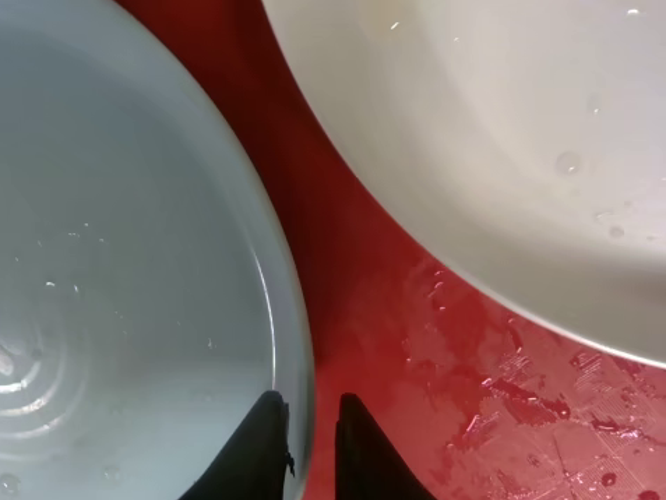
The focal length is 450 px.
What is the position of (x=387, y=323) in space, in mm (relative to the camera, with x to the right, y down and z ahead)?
(13, 17, 109)

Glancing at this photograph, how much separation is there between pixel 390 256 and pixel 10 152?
9.7cm

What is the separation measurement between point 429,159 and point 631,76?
42 millimetres

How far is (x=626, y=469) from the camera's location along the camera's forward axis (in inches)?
4.23

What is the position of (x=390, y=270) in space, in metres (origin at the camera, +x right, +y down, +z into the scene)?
(0.013, 0.005, 0.107)

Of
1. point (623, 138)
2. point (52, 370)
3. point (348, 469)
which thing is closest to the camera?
point (348, 469)

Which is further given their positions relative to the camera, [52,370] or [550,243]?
[52,370]

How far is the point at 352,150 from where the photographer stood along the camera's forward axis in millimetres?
82

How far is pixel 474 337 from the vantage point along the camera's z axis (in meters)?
0.11

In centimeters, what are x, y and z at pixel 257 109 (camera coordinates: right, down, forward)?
(-1.8, -3.3, 10.4)

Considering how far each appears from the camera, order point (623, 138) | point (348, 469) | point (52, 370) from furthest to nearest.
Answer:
point (52, 370), point (623, 138), point (348, 469)

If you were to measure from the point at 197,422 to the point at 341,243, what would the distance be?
59 mm

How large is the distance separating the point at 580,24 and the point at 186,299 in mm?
101

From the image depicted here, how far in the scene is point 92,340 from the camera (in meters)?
0.11

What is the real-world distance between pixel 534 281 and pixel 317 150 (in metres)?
0.05

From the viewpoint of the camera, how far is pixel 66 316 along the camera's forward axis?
11.4cm

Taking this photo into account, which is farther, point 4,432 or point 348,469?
point 4,432

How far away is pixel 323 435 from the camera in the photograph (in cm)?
11.6

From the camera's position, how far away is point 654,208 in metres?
0.10

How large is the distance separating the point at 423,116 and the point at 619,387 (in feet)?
0.24

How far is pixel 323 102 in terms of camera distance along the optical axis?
8.1 cm

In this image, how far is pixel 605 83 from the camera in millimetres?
91

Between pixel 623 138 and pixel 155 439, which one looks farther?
pixel 155 439
